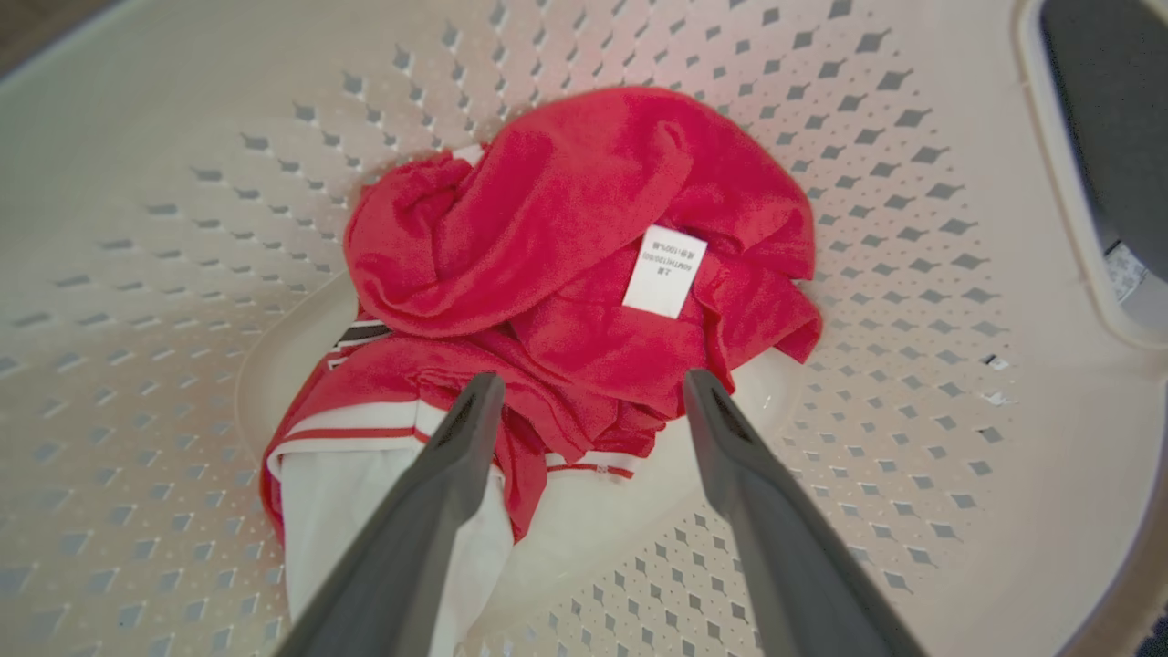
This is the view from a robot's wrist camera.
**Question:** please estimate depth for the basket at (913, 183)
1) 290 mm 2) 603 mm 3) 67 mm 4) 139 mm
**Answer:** 4

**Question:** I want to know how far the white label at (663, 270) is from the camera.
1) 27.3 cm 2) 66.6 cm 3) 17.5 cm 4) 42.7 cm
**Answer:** 3

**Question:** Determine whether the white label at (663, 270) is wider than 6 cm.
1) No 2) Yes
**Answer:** 1

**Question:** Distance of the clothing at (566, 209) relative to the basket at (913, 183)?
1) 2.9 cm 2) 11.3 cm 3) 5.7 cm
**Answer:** 2

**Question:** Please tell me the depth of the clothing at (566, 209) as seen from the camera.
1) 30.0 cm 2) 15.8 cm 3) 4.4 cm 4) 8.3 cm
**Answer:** 2

